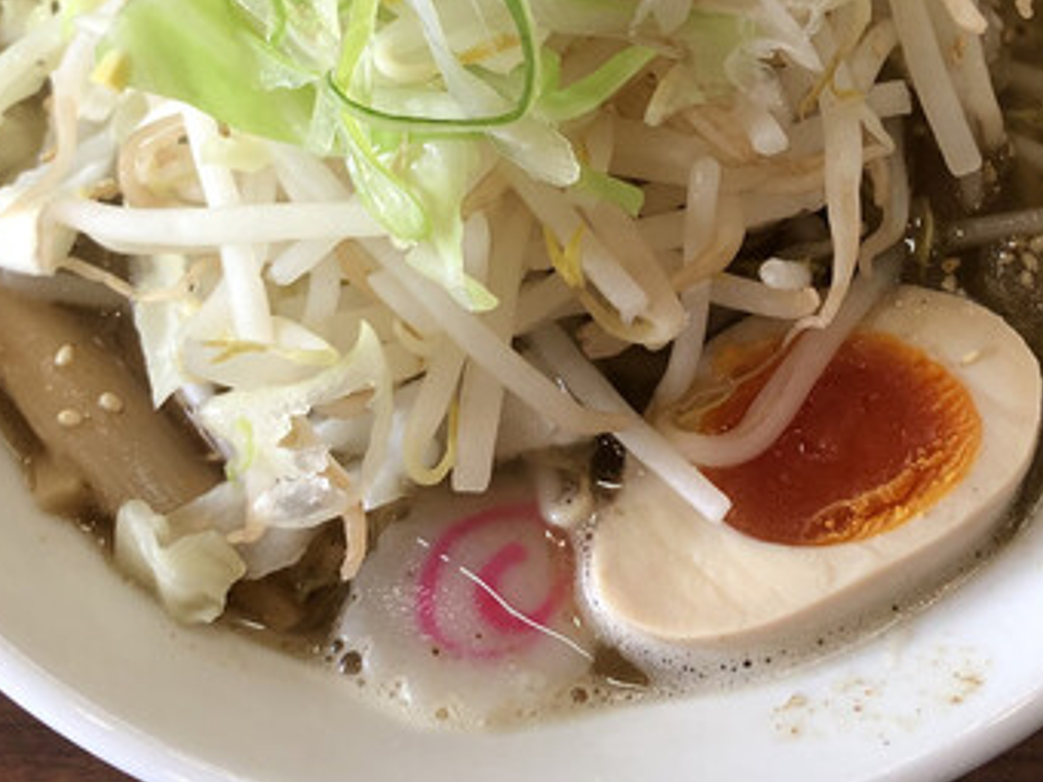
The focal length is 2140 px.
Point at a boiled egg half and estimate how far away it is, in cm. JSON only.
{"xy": [823, 483], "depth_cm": 26.3}
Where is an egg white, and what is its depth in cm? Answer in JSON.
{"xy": [842, 581], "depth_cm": 25.2}
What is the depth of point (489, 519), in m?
0.271
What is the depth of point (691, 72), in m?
0.257
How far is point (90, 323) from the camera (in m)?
0.284
